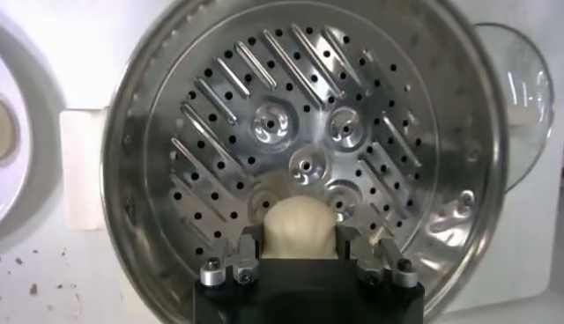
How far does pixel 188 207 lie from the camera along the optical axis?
24.1cm

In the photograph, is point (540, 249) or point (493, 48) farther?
point (540, 249)

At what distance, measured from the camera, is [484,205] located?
0.789ft

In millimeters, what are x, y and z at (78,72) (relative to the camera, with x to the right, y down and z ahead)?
(-246, -108, 341)

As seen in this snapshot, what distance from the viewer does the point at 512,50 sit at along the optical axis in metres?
0.468

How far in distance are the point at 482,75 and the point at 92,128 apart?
0.280m

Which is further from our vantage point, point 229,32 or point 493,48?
point 493,48

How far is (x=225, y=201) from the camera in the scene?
0.839 ft

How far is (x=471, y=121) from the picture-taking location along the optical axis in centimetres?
23.3

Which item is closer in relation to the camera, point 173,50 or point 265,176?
point 173,50

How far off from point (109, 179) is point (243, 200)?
110mm

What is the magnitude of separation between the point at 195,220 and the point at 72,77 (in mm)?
246

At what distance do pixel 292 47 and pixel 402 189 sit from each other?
0.164 metres

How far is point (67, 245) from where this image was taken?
36.3cm

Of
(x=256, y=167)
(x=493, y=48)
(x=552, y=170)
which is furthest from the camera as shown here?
(x=552, y=170)

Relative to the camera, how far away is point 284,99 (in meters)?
0.245

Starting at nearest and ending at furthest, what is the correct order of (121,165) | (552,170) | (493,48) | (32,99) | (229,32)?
(121,165), (229,32), (32,99), (493,48), (552,170)

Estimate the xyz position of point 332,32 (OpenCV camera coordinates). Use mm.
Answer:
(40, -109, 240)

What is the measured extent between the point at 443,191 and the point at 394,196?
0.044 m

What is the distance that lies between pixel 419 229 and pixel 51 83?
0.438 metres

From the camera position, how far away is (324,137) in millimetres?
258

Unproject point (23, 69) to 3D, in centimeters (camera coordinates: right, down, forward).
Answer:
(-30.1, -10.7, 32.9)

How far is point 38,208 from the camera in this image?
351 millimetres
